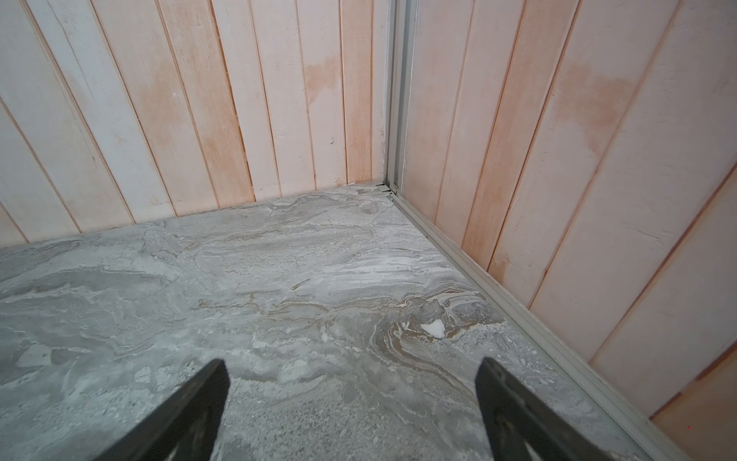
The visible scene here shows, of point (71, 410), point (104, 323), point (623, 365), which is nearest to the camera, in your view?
point (71, 410)

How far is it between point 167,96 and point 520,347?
530mm

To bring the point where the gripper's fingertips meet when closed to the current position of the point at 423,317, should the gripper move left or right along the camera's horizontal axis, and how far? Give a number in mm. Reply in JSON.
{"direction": "right", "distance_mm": 69}

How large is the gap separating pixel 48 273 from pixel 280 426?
0.370 metres

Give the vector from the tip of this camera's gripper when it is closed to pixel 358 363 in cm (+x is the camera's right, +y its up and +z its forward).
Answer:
(0.4, -5.8, 12.5)

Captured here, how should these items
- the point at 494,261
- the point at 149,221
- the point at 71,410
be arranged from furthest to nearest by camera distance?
the point at 149,221, the point at 494,261, the point at 71,410

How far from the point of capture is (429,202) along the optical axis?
0.448 meters

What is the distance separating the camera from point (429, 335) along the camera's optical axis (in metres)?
0.240

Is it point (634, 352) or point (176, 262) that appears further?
point (176, 262)

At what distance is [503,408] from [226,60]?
476 mm

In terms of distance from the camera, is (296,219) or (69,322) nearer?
(69,322)

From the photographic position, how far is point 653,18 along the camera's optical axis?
0.562ft

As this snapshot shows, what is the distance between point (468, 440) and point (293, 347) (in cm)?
14.9

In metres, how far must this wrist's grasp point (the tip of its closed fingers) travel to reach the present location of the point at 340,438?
0.120

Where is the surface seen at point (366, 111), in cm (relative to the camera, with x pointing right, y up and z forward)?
(2.3, 19.7, 47.1)

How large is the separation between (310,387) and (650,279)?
0.271m

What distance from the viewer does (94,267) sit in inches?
13.04

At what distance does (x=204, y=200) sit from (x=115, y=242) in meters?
0.133

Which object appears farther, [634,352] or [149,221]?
[149,221]

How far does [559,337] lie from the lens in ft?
0.868

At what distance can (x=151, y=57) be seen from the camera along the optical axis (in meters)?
0.357

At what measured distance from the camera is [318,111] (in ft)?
1.468

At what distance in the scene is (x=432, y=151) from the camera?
421mm

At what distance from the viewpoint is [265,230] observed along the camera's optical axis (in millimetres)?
390

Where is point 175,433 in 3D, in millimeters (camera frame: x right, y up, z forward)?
(-47, -51, 68)

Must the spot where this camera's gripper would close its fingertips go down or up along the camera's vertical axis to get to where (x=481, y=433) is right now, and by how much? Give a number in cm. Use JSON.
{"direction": "down", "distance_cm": 8.3}

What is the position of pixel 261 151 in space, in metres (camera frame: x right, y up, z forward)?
(-0.160, 0.123, 0.449)
